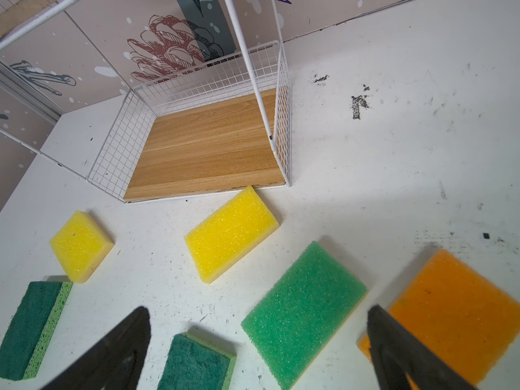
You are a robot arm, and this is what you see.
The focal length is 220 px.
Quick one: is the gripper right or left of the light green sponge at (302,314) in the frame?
Left.
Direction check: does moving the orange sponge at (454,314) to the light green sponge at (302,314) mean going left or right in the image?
Left.
